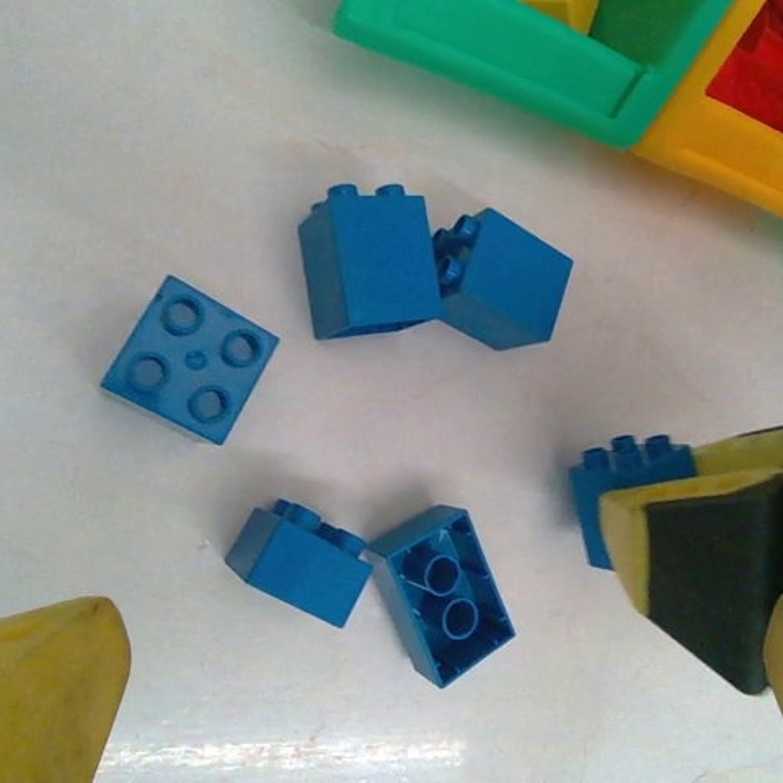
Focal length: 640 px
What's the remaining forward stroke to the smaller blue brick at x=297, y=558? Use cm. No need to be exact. ~7 cm
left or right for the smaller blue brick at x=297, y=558 Left
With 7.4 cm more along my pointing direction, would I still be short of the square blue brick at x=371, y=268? Yes
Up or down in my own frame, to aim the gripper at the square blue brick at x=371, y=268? Up
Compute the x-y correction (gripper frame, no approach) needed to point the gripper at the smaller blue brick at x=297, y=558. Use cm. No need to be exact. 4 cm to the left and 4 cm down
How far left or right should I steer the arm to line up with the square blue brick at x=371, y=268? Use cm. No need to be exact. 2 cm to the left
